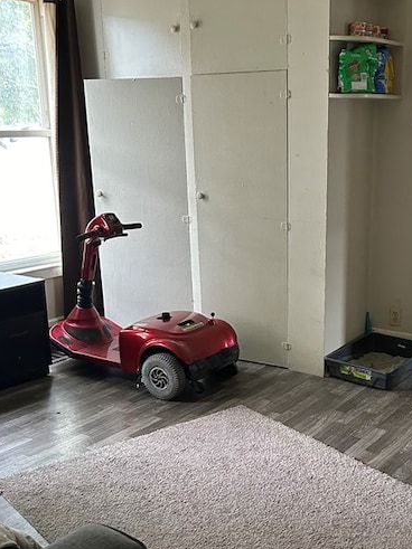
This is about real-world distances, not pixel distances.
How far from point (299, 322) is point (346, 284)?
0.37 metres

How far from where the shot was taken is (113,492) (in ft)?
9.70

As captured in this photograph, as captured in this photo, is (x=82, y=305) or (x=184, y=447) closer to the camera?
(x=184, y=447)

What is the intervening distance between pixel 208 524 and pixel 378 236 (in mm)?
2408

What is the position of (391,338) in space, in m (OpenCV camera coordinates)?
(1.16, 0.40, 4.47)

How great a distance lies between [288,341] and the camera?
14.3 ft

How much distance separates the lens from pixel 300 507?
2789 mm

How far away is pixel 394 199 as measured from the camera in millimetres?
4384

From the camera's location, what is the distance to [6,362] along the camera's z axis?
4.19 meters

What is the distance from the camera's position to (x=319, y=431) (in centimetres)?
351

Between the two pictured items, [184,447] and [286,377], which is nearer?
[184,447]

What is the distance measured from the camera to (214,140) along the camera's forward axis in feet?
14.4

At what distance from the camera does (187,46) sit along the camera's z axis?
4.50 m

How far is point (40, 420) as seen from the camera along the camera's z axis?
3795 mm

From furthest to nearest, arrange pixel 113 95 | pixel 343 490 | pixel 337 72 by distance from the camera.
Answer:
pixel 113 95 > pixel 337 72 > pixel 343 490

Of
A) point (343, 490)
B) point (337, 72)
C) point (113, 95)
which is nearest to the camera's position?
point (343, 490)

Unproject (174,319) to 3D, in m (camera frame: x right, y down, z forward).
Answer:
(-0.18, 0.25, 4.12)

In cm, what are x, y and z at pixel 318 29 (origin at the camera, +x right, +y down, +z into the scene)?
(59, -127, 390)

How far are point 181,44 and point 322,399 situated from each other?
2.30 meters

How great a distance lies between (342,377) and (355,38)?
1.84 metres

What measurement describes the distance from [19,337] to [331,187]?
1963mm

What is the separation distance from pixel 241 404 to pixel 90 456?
36.7 inches
